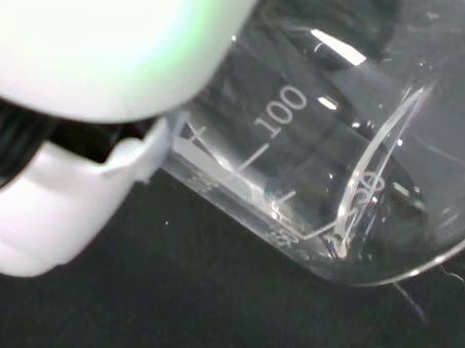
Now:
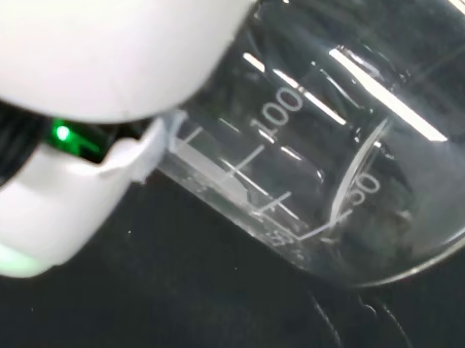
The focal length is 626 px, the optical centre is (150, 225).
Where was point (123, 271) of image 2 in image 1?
[166, 265]
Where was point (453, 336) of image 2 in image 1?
out of view
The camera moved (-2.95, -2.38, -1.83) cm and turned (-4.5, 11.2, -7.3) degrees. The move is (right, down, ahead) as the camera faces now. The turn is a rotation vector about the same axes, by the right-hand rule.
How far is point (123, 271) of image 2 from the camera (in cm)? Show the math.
Match in image 1: (166, 265)
Lens distortion: small
Corrected for the turn = (166, 265) rotated by (4.5, -11.2, 7.3) degrees = (41, 210)
Parallax in x = 41 - 123 = -82 px
Pixels from centre = 41 - 150 = -109 px
Depth = (focal length × move right - pixels from centre × move ahead) / parallax = (626 × (-2.95) - (-109) × (-1.83)) / (-82) = (-1846.7 - 199.47) / (-82) = -2046.17 / (-82) = 25.0 cm
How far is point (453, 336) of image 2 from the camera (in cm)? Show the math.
Match in image 1: out of view, so can't triangulate
Depth ≈ 28.1 cm
